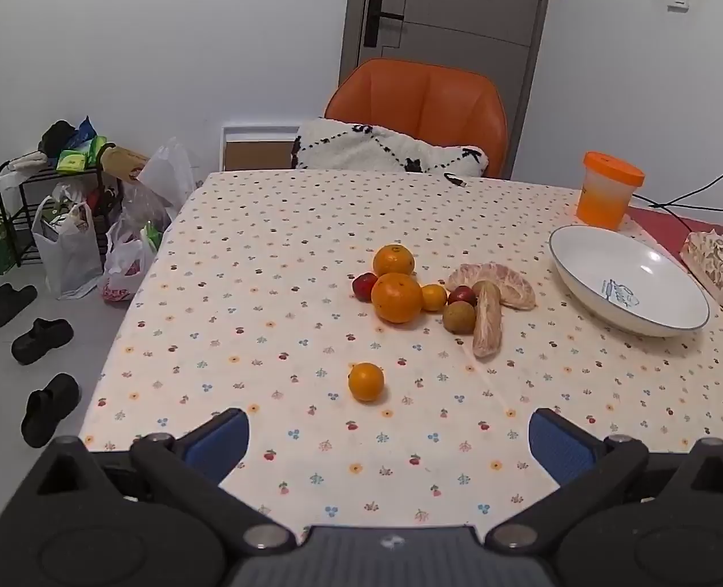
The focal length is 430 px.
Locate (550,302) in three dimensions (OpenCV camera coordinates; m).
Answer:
(0.190, 0.008, 0.401)

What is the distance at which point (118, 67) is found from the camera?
141.6 centimetres

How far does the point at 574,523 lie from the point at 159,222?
5.962ft

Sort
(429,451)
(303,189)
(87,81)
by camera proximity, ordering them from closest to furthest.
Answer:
(429,451)
(303,189)
(87,81)

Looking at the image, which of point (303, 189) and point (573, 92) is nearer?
point (303, 189)

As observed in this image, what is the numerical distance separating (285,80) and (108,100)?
2.634 ft

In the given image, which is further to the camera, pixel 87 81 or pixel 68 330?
pixel 87 81

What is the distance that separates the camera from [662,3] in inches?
33.49

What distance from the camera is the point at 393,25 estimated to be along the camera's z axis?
1.519m

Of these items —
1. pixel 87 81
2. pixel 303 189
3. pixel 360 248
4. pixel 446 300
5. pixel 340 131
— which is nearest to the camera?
pixel 446 300

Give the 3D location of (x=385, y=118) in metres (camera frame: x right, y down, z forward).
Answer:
(0.057, -0.465, 1.063)

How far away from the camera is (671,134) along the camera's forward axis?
37.85 inches

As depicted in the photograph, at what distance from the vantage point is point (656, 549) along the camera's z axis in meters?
0.043

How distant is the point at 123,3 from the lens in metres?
1.254

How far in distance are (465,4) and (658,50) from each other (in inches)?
34.27

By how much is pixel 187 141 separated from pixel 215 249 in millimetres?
1519

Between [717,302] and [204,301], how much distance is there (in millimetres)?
617

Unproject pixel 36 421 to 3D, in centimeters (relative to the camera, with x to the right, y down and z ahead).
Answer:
(-92.3, 34.0, 89.7)

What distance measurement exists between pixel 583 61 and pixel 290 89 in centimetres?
119.8

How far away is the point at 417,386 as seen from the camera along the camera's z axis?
298mm

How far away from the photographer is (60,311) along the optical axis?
1.422 meters

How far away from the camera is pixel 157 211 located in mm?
1610

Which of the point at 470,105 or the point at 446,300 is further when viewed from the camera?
the point at 470,105
